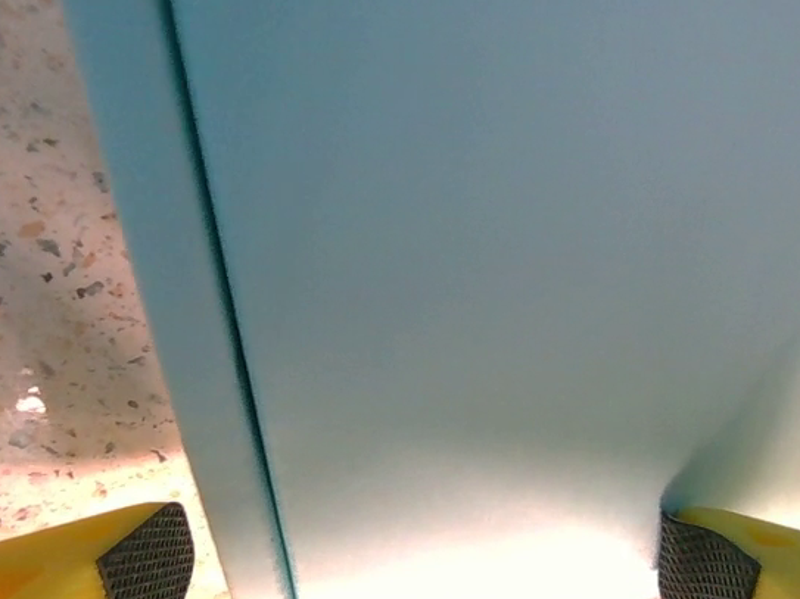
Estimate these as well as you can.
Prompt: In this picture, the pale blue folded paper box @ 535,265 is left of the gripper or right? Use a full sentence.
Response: Horizontally, the pale blue folded paper box @ 535,265 is offset from the gripper to the right.

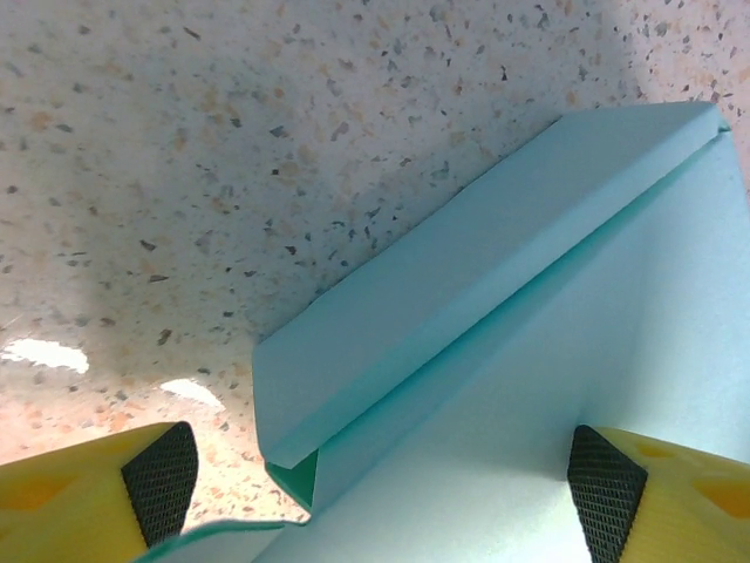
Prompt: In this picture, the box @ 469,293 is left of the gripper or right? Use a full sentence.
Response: Horizontally, the box @ 469,293 is offset from the gripper to the right.

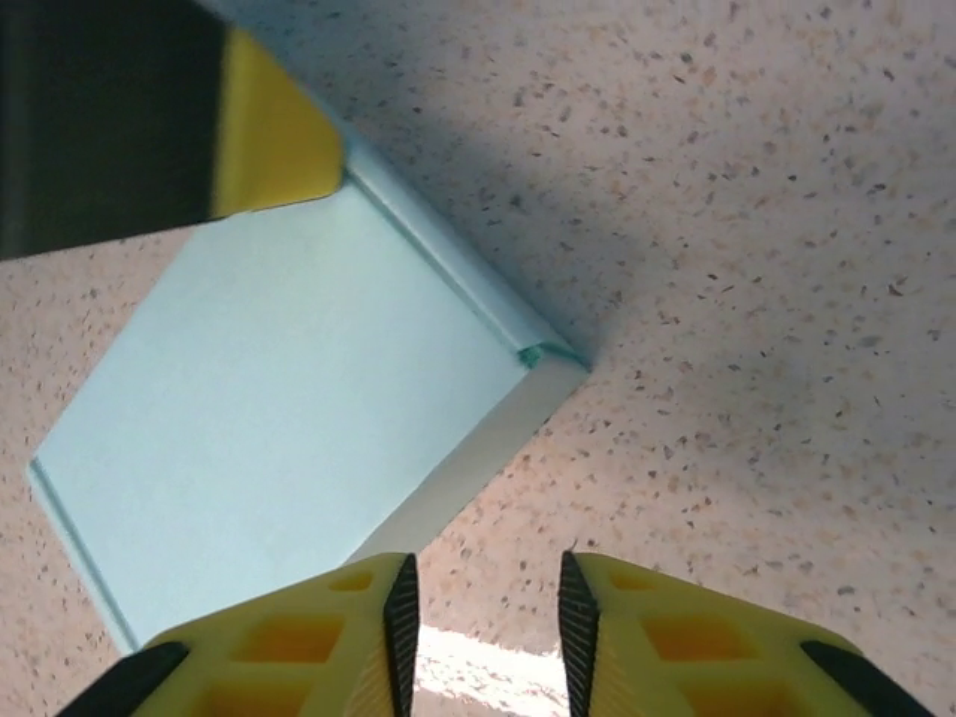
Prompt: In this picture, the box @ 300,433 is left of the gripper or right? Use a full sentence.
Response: Horizontally, the box @ 300,433 is offset from the gripper to the left.

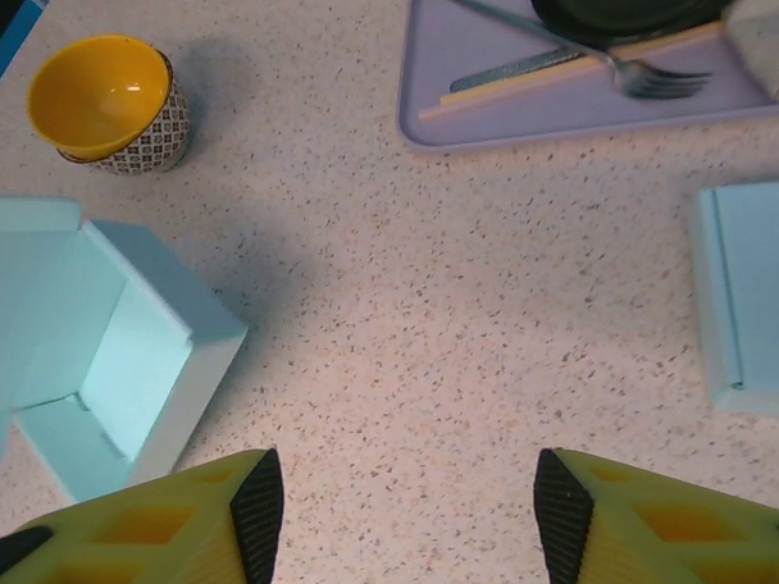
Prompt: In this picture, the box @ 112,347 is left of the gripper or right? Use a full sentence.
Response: Horizontally, the box @ 112,347 is offset from the gripper to the left.

